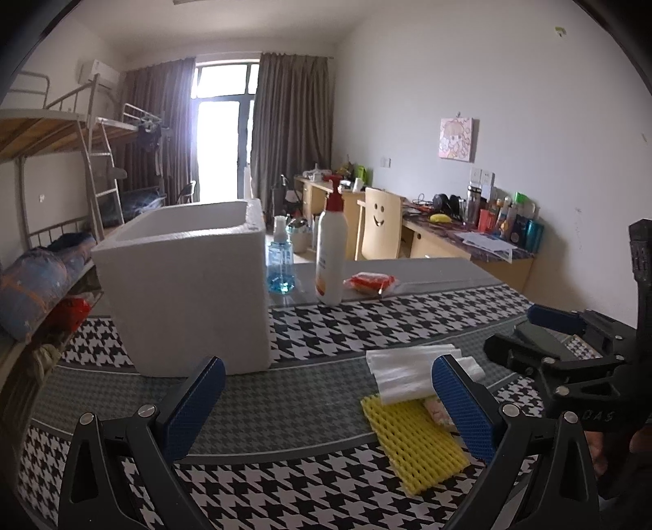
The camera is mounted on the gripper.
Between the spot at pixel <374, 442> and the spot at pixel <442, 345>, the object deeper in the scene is the spot at pixel <442, 345>.
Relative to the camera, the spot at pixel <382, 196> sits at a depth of 45 inches.
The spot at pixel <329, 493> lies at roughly 6 inches from the camera.
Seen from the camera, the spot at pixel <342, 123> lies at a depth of 113 inches.
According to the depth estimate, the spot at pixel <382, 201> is 46 inches from the camera.
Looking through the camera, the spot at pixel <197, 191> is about 123 inches away.
